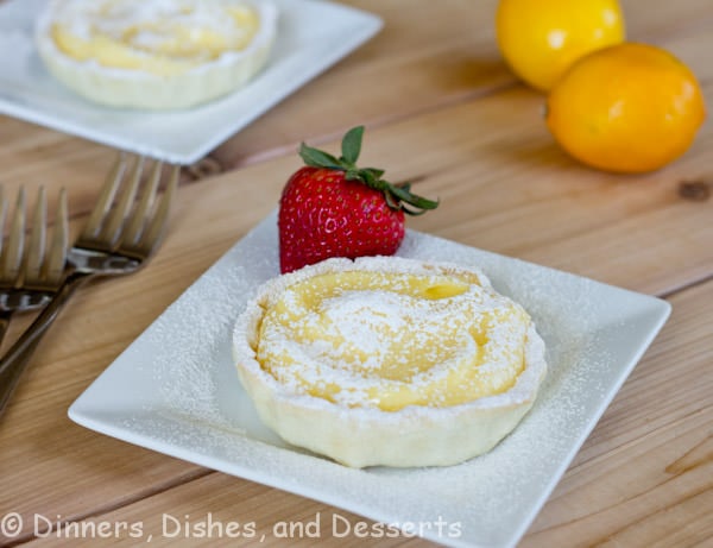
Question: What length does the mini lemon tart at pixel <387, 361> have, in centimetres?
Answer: Approximately 9.7 cm.

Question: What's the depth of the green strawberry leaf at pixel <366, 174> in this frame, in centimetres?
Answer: Approximately 52.2 cm.

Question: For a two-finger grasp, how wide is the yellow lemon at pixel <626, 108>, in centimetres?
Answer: Approximately 5.1 cm.

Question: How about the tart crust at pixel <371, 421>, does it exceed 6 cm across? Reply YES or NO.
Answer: YES.

